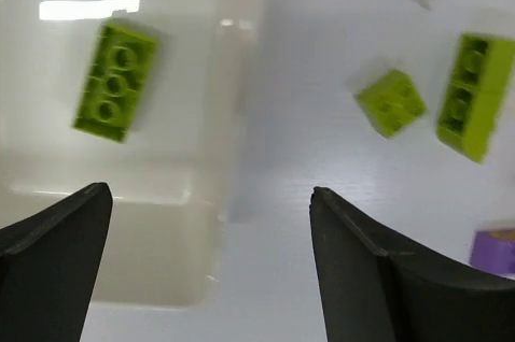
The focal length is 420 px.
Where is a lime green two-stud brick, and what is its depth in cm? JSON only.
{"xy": [125, 55], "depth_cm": 23.6}
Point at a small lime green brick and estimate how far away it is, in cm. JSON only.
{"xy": [392, 103], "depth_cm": 26.7}
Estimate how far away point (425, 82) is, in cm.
28.5
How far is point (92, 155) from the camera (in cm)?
27.4
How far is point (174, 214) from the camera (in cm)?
29.0
